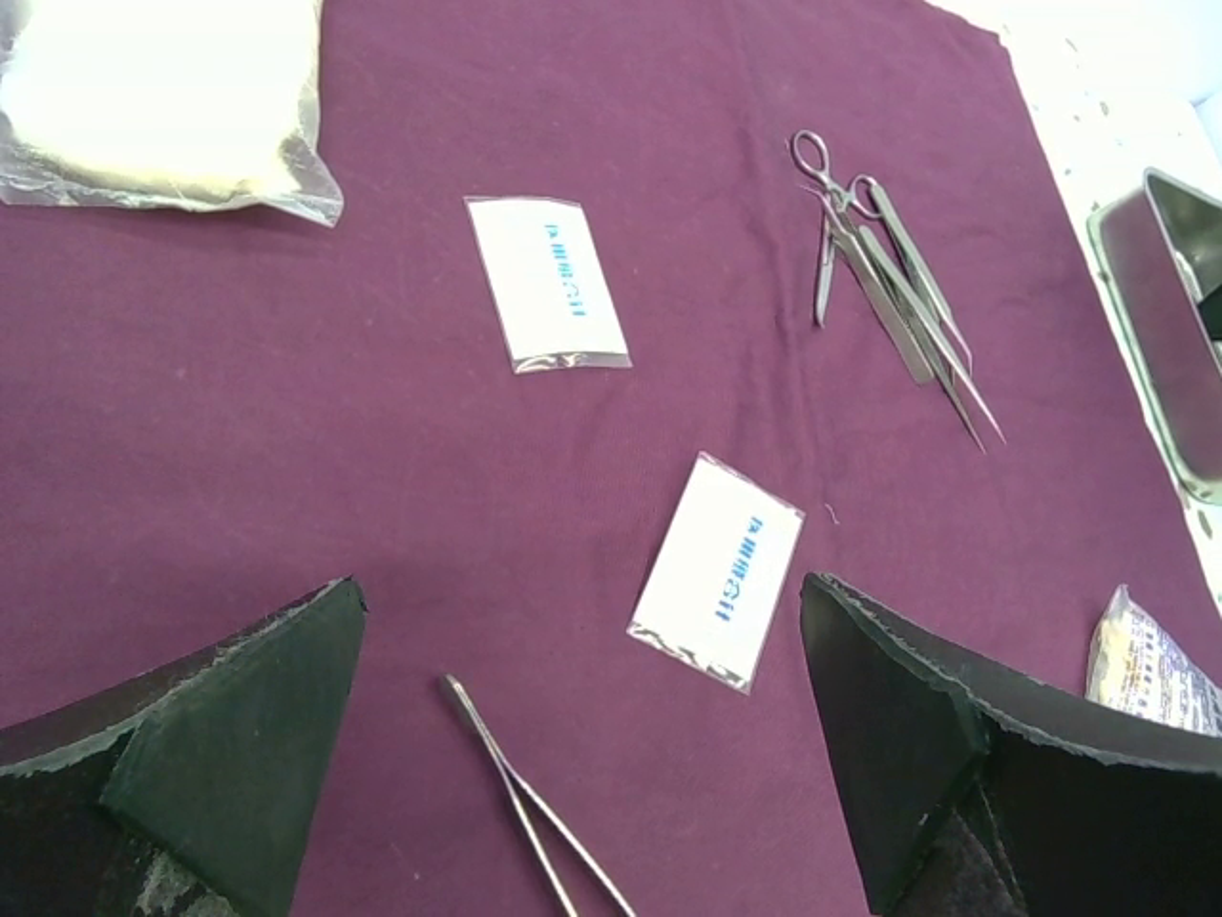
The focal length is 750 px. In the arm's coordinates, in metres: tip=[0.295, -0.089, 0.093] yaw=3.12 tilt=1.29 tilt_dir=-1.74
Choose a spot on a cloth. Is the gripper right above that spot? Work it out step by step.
Cloth: pixel (260, 405)
Going straight down, the gripper lands at: (465, 649)
Offset right in the picture ≈ -0.065 m
Offset up in the picture ≈ 0.062 m
Picture right, in the arm's axes = (cos(yaw), sin(yaw)) = (cos(3.12), sin(3.12)) = (-1.000, 0.022)
Picture up, in the arm's axes = (-sin(yaw), cos(yaw)) = (-0.022, -1.000)
Move = offset right · picture right + offset up · picture up = -0.065 · (-1.000, 0.022) + 0.062 · (-0.022, -1.000) = (0.064, -0.063) m
New position = tip + move = (0.295, -0.089) + (0.064, -0.063) = (0.359, -0.152) m
Length of the move = √(0.064² + (-0.063)²) = 0.090 m
Lined up (within 0.02 m)? 0.090 ≥ 0.02, so no
